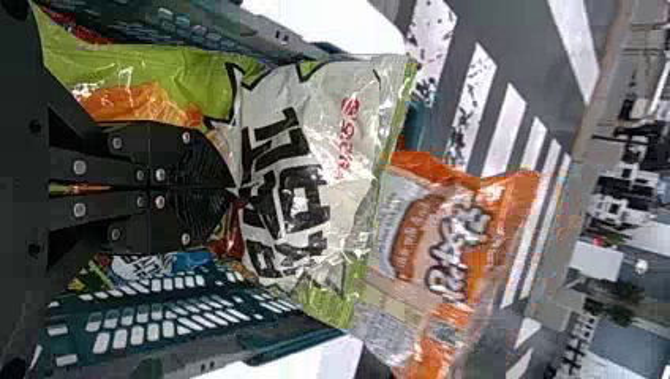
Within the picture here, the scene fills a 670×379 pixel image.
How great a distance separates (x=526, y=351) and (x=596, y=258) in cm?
235.9

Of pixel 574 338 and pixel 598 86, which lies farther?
pixel 574 338

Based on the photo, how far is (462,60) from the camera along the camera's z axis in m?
2.132

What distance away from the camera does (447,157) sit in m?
2.297

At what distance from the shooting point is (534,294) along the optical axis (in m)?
5.567

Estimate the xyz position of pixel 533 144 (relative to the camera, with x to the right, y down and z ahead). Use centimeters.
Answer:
(210.0, -46.1, 361.1)

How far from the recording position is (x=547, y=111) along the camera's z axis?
3.686m

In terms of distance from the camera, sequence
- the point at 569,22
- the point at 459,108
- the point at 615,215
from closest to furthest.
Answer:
the point at 459,108, the point at 569,22, the point at 615,215

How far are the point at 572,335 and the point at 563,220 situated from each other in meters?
8.506

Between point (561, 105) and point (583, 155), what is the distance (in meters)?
1.798

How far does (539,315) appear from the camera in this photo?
5514 mm

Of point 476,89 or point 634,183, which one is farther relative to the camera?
point 634,183

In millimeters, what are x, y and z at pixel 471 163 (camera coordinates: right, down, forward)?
(1036, -186, 2598)

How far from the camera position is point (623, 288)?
36.014 ft

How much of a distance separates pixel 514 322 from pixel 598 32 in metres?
4.226

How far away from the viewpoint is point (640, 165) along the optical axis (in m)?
7.450

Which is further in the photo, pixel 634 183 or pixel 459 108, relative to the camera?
pixel 634 183

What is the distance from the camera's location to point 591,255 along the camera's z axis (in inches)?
270.71

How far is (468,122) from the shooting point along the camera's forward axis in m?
2.401

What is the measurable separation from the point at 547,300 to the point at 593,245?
2263 millimetres

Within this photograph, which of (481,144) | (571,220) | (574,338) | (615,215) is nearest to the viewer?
(481,144)

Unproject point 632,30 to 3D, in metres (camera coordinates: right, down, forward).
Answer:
(4.470, -2.366, 5.110)

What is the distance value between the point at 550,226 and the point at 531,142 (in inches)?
95.25
